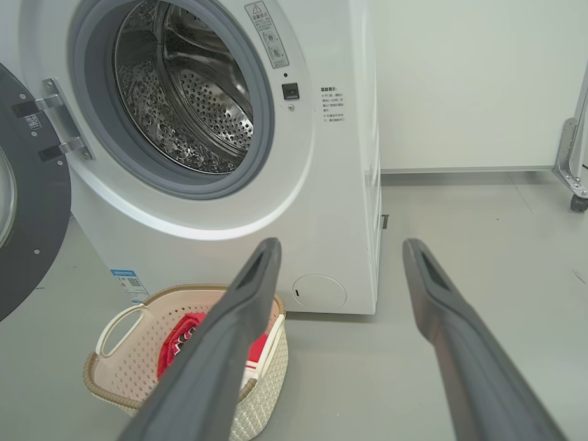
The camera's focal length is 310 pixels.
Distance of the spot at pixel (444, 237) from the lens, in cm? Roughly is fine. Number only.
86
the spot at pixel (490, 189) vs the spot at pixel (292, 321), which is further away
spot at pixel (490, 189)
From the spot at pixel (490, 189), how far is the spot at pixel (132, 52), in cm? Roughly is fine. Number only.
112
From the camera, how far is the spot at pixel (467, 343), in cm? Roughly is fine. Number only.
7
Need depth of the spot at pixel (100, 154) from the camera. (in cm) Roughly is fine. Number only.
60
